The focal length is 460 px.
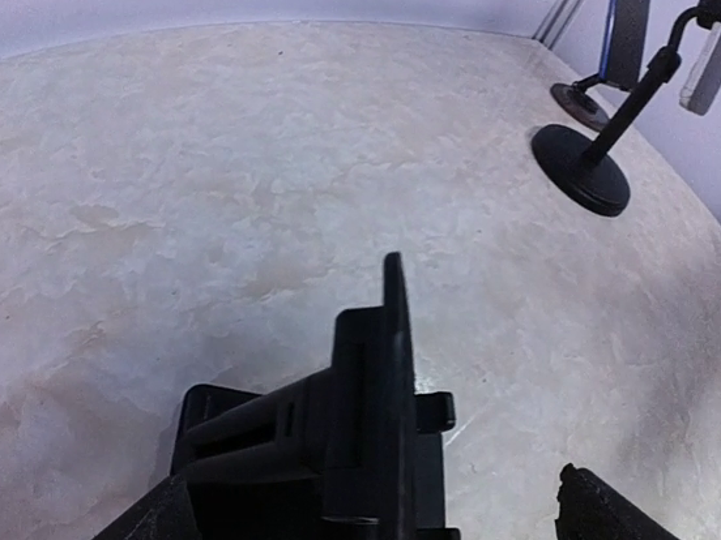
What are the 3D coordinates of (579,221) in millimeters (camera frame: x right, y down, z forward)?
(183, -41, 355)

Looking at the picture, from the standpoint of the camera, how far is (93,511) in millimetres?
141

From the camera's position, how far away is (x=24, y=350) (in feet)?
0.545

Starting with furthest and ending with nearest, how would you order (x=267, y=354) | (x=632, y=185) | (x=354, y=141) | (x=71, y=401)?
(x=632, y=185) > (x=354, y=141) > (x=267, y=354) > (x=71, y=401)

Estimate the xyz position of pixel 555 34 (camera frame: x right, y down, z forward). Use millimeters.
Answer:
(329, -402, 666)

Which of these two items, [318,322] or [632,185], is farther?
[632,185]

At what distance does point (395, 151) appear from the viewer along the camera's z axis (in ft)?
1.067

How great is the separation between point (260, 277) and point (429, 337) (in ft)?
0.303

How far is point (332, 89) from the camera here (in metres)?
0.352

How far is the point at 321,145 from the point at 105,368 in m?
0.199

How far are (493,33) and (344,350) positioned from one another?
676 millimetres

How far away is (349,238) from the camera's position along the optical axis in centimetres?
26.3

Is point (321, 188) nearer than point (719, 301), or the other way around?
point (321, 188)

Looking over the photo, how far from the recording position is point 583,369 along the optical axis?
260mm

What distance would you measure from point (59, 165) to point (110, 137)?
1.51 inches

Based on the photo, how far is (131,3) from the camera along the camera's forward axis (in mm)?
330

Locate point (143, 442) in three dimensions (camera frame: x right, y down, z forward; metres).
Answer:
(-0.089, 0.070, 0.164)

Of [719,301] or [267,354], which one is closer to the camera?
[267,354]

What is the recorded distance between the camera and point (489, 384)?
0.232m

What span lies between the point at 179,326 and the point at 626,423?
0.262m

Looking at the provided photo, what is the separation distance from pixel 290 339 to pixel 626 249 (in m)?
0.305

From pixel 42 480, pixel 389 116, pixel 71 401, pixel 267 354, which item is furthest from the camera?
pixel 389 116

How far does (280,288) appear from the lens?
0.229 meters
